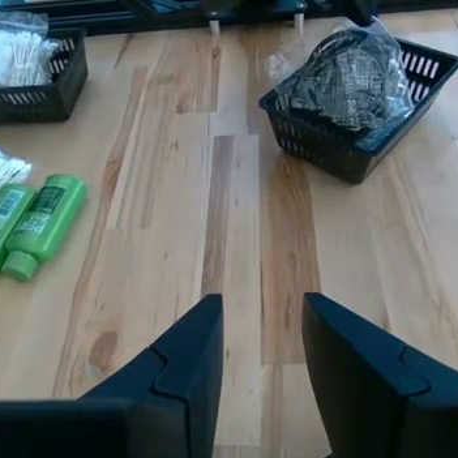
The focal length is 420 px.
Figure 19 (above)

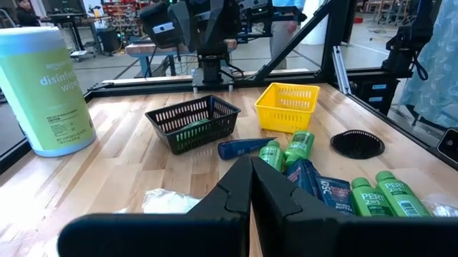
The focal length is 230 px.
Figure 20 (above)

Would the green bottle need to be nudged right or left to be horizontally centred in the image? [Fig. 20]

left

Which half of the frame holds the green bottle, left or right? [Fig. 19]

left

